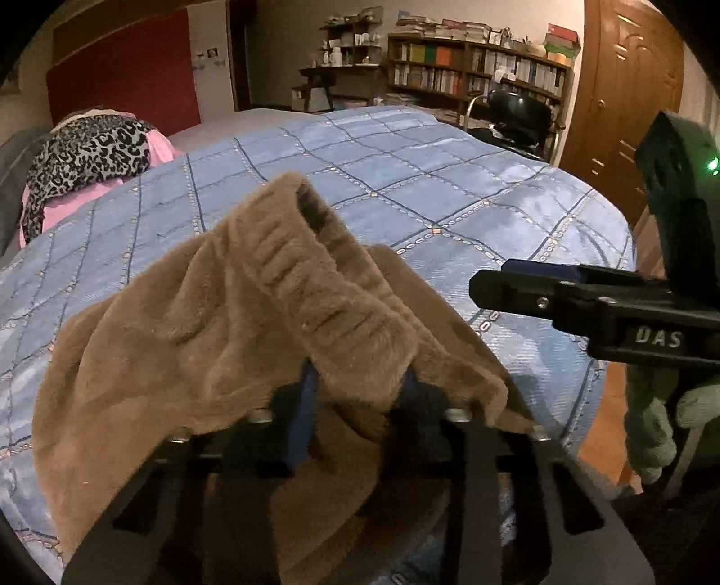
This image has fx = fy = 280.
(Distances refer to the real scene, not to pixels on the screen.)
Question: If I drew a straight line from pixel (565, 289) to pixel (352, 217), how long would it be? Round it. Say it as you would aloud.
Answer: Twelve inches

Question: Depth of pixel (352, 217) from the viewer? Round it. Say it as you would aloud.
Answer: Fourteen inches

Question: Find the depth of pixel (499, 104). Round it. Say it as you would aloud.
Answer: Forty-nine inches

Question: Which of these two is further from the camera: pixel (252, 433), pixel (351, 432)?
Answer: Pixel (351, 432)

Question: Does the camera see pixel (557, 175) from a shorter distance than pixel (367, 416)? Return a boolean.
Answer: False

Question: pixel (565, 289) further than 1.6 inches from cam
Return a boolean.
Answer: True

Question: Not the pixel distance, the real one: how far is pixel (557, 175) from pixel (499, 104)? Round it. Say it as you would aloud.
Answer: Fifty inches

